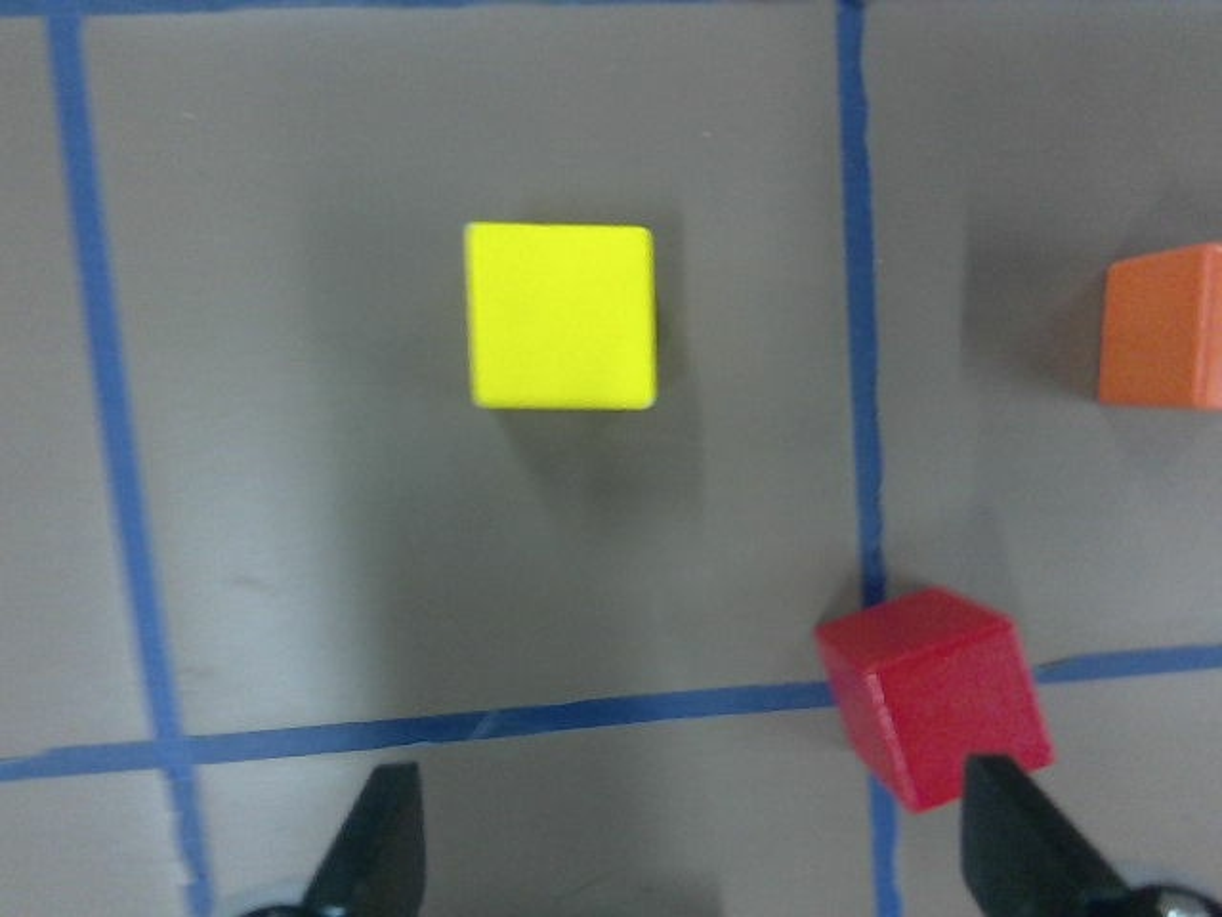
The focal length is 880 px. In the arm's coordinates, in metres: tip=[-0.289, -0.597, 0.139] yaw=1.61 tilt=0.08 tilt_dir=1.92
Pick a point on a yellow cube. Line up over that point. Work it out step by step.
Yellow cube: pixel (562, 323)
Going straight down, the gripper lands at: (619, 595)
Gap right in the image ≈ -0.019 m
Gap up in the image ≈ 0.089 m
Image right, in the arm's axes = (cos(yaw), sin(yaw)) = (cos(1.61), sin(1.61)) = (-0.039, 0.999)
Image up, in the arm's axes = (-sin(yaw), cos(yaw)) = (-0.999, -0.039)
Move = gap right × image right + gap up × image up = -0.019 × (-0.039, 0.999) + 0.089 × (-0.999, -0.039) = (-0.088, -0.022) m
New position = tip + move = (-0.289, -0.597) + (-0.088, -0.022) = (-0.377, -0.619) m
Length of the move = √((-0.088)² + (-0.022)²) = 0.091 m
Lined up before moving (within 0.02 m)? 0.091 ≥ 0.02, so no
